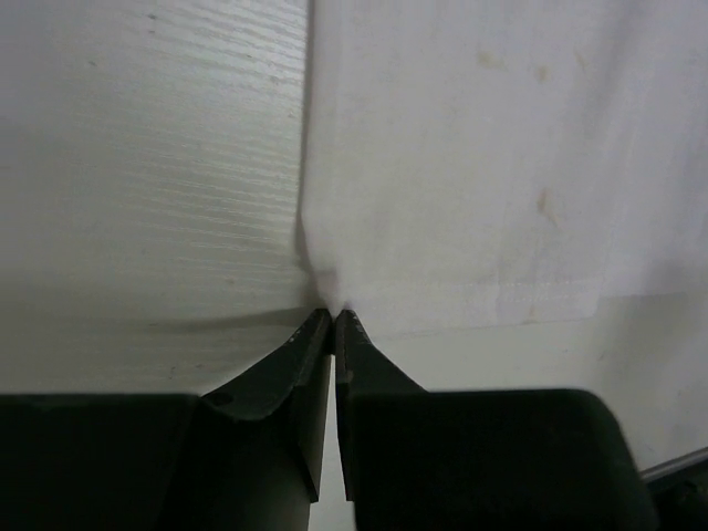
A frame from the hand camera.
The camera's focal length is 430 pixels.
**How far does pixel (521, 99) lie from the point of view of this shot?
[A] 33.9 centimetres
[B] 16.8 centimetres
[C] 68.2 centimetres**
[B] 16.8 centimetres

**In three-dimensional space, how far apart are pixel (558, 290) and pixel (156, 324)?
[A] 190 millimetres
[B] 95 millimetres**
[A] 190 millimetres

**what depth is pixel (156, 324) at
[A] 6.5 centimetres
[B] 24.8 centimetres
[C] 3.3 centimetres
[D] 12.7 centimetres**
[D] 12.7 centimetres

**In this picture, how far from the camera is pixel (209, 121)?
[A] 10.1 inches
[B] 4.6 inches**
[B] 4.6 inches

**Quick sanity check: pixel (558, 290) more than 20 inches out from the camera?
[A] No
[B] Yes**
[A] No

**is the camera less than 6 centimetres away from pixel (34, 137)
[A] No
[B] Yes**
[A] No

